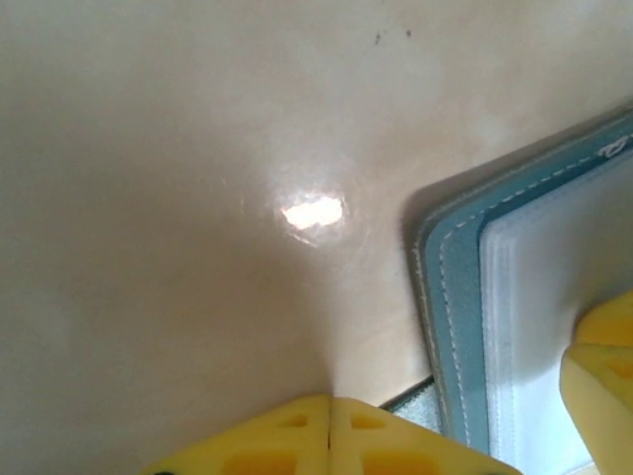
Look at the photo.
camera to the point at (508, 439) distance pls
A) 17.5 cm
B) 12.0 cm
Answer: B
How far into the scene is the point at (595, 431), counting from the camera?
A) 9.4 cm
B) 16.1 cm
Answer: A
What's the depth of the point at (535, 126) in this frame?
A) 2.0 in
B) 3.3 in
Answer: B
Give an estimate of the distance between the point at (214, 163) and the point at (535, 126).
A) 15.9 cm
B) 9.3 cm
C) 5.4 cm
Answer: C
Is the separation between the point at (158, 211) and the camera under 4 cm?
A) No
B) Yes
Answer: A
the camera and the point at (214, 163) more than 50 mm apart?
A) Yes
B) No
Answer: A
